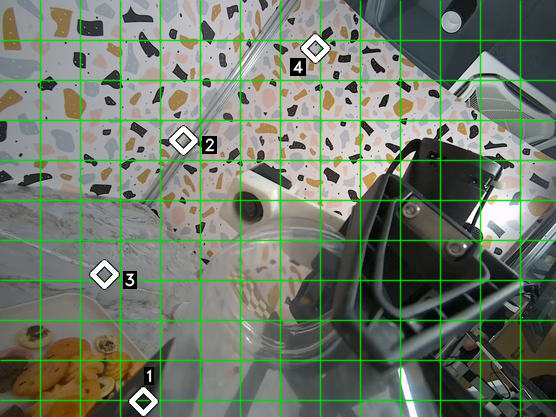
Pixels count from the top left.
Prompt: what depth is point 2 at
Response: Measured from the camera, point 2 is 82.9 cm away.

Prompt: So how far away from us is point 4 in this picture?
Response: The picture puts point 4 at a depth of 80.2 cm.

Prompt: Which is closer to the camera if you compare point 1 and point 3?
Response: Between point 3 and point 1, the nearer to the camera turns out to be point 1.

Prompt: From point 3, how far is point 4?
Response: The distance from point 3 to point 4 is 84.2 cm.

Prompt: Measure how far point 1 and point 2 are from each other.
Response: Straight-line distance, point 1 to point 2: 85.2 cm.

